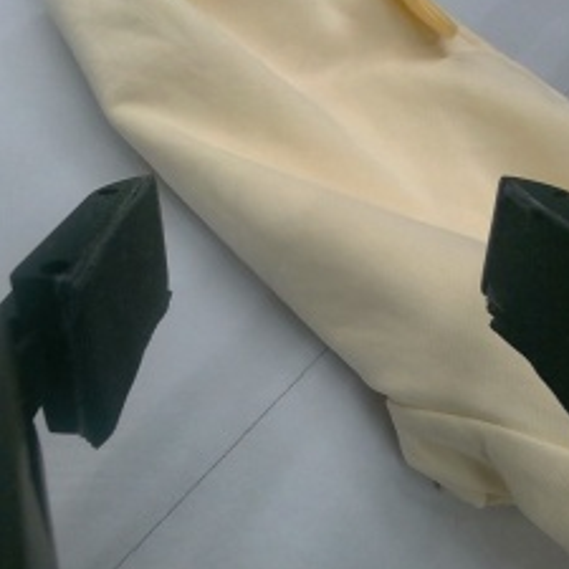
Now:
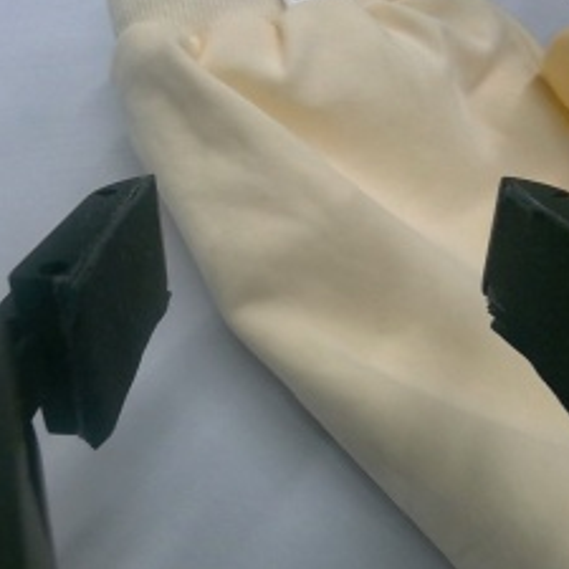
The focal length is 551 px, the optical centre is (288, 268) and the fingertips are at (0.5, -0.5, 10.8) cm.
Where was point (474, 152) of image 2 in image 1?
[324, 27]
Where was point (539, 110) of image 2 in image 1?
out of view
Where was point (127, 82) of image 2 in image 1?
out of view
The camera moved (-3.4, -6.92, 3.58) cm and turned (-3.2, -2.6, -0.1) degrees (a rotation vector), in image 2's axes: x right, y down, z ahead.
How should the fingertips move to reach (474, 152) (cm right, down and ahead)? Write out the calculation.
In image 1: (324, 27)
Lens distortion: small
Corrected for the turn = (324, 27) rotated by (3.2, 2.6, 0.1) degrees = (351, -12)
Parallax in y = -12 - 152 = -164 px
Pixels from centre = -12 - 268 = -280 px
Depth = (focal length × move down - pixels from centre × move ahead) / parallax = (551 × (-6.92) - (-280) × 3.58) / (-164) = (-3812.92 - (-1002.4)) / (-164) = -2810.52 / (-164) = 17.1 cm
Right of the camera = (x - centre x) × depth / focal length = (474 - 288) × 17.1 / 551 = 5.8 cm
Down from the camera = (y - centre y) × depth / focal length = (152 - 268) × 17.1 / 551 = -3.6 cm
From the fingertips = (right, down, depth) - fingertips = (5.8, -3.6, 17.1) - (0.5, -0.5, 10.8) = (5.3, -3.1, 6.3) cm
Between the fingers? no
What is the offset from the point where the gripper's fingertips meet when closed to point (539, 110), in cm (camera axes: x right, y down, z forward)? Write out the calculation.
In image 1: out of view, so can't triangulate
Estimated depth ≈ 18.1 cm
Right of the camera = (x - centre x) × depth / focal length = (539 - 288) × 18.1 / 551 = 8.2 cm
Down from the camera = (y - centre y) × depth / focal length = (110 - 268) × 18.1 / 551 = -5.2 cm
From the fingertips = (right, down, depth) - fingertips = (8.2, -5.2, 18.1) - (0.5, -0.5, 10.8) = (7.7, -4.7, 7.3) cm
Between the fingers? no
